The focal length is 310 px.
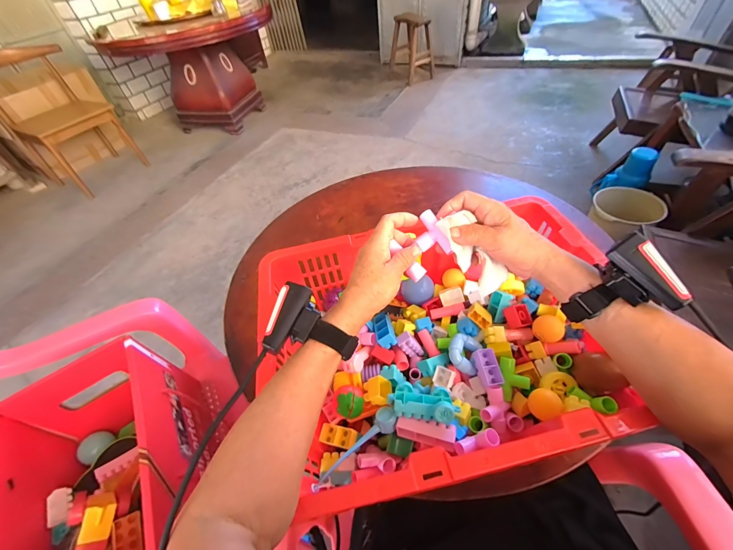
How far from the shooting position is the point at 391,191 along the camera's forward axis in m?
0.839

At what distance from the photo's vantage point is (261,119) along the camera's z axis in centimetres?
238.0

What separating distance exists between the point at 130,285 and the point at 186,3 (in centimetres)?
164.4

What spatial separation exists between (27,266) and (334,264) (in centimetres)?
179.8

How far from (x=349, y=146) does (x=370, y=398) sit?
72.90 inches

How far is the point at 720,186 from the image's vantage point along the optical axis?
3.798 ft

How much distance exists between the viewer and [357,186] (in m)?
0.882

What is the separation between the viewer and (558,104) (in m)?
2.153

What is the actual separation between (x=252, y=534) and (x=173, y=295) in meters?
1.328

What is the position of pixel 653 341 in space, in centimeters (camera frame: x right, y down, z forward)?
(25.5, 6.0, 27.5)

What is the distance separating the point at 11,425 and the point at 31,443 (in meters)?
0.043

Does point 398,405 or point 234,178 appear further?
point 234,178

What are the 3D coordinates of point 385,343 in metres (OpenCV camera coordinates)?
(0.029, 0.102, 0.457)

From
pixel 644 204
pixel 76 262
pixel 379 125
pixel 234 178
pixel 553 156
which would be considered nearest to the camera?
pixel 644 204

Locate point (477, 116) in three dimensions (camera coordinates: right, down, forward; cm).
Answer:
(75.6, -108.3, 210.7)

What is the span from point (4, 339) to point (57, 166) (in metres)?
1.189

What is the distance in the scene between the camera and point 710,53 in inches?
55.98

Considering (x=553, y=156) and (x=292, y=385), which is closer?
(x=292, y=385)

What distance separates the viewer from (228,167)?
1.995 metres

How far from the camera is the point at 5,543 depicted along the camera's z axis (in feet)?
1.361

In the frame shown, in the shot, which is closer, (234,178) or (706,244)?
(706,244)

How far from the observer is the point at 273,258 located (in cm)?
48.1

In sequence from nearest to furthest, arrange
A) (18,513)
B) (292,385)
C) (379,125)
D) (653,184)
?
1. (292,385)
2. (18,513)
3. (653,184)
4. (379,125)
